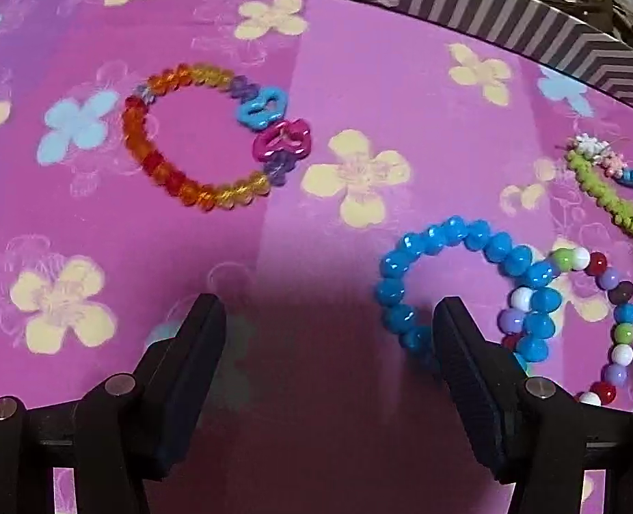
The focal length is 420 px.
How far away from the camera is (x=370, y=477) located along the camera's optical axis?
0.390 ft

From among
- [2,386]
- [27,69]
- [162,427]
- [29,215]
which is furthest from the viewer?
[27,69]

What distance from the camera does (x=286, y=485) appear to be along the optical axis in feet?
0.38

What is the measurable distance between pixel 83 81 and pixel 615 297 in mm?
251

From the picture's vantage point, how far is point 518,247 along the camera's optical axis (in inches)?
5.48

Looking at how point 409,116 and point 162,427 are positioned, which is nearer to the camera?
point 162,427

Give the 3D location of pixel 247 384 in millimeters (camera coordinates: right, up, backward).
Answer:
(-21, -40, -126)

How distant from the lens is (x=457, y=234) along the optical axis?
0.472 ft

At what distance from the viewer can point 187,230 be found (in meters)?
0.14

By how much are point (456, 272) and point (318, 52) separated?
0.11 m

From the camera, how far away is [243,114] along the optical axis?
155 millimetres

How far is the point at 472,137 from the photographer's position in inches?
6.52

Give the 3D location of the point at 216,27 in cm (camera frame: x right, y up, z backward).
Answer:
(-4.9, 10.8, -17.6)

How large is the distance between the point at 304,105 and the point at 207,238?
68 mm

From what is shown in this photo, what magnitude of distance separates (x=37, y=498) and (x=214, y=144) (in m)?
0.13

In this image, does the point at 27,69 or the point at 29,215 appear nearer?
the point at 29,215

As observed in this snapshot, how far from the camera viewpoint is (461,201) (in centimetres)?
15.4

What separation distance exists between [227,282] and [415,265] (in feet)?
0.21

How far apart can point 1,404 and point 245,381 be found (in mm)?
74

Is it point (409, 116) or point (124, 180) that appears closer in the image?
point (124, 180)

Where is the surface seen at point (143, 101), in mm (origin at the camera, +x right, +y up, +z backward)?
(-71, 62, -154)

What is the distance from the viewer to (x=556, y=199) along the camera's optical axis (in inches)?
6.25

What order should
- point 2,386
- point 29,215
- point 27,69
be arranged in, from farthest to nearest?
1. point 27,69
2. point 29,215
3. point 2,386
